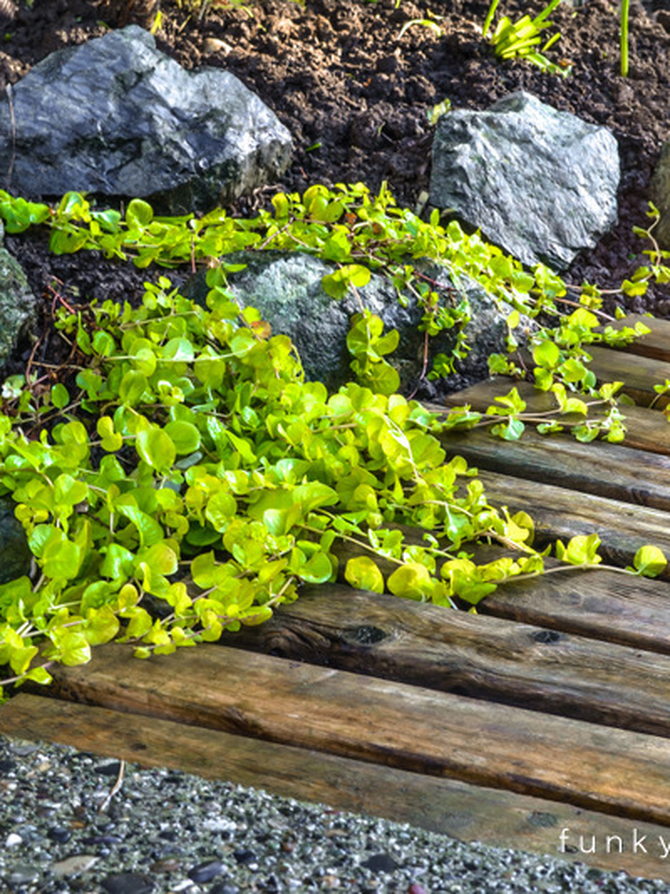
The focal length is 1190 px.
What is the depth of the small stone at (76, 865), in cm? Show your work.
Edges: (50, 875), (98, 857)
Actual size ≈ 5.4 cm
Size in the image = √((98 - 50)² + (875 - 857)²) = 51 px
Depth = focal length × actual size / size in the image = 1190 × 5.4 / 51 = 126.0 cm
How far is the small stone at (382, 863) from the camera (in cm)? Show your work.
Edges: (362, 863), (398, 863)
Actual size ≈ 4.0 cm
Size in the image = 398 - 362 = 36 px
Depth = focal length × actual size / size in the image = 1190 × 4.0 / 36 = 132.2 cm
